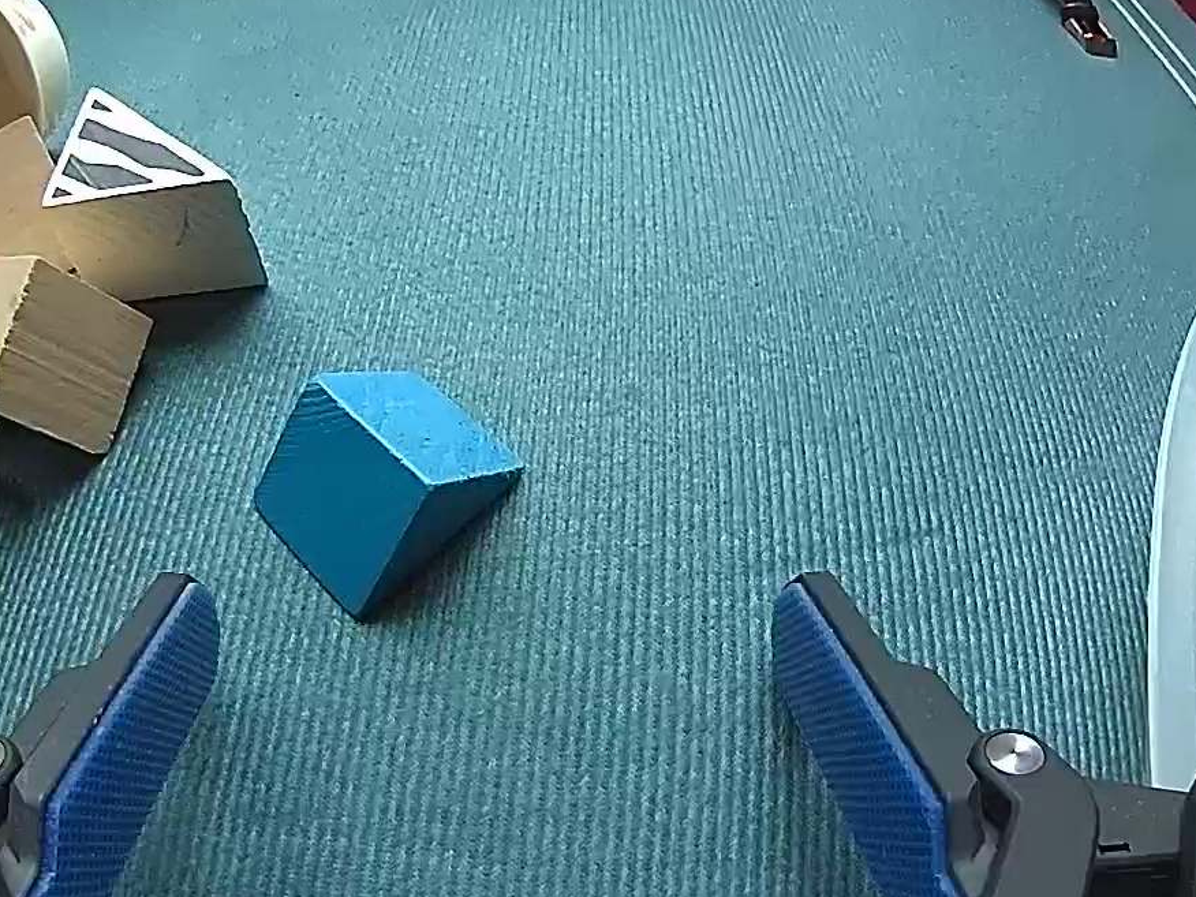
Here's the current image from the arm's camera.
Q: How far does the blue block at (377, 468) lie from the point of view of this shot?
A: Looks like 4.9 inches.
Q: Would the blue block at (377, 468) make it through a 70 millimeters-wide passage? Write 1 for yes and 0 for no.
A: 1
